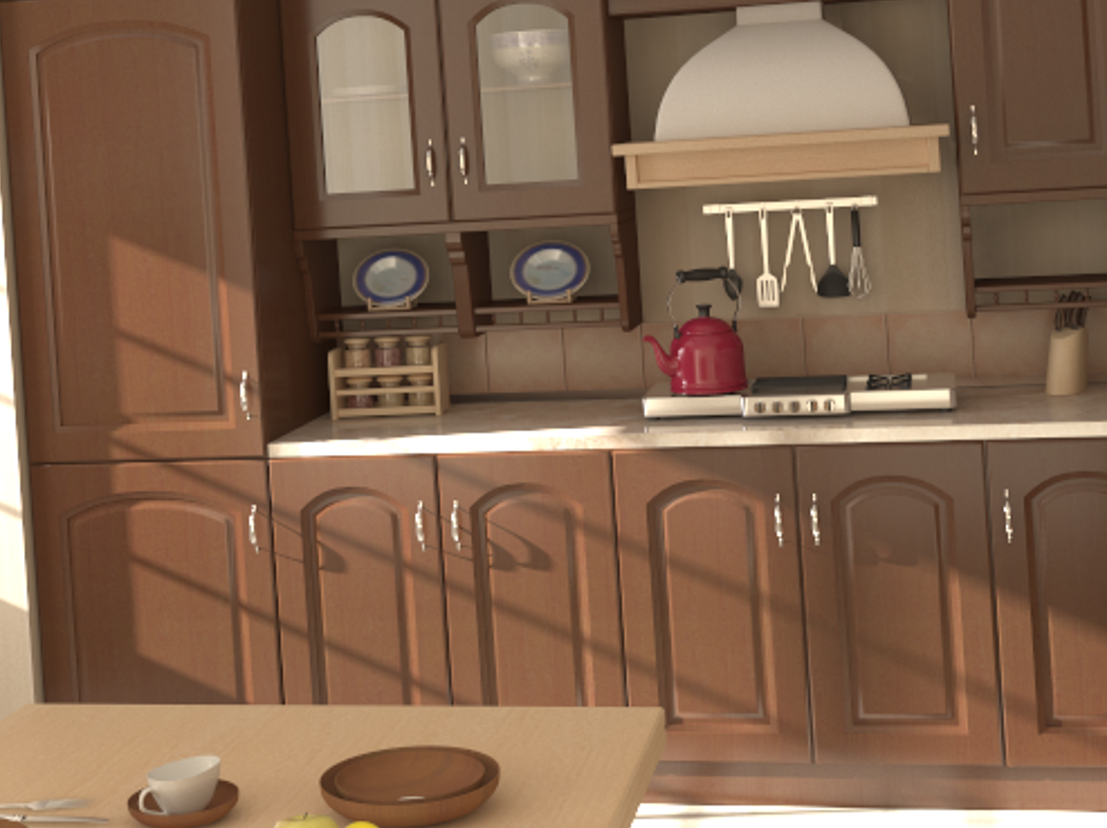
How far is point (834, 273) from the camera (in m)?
4.879
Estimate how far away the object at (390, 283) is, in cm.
504.0
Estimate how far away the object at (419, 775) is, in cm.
224.2
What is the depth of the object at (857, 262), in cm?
486.6
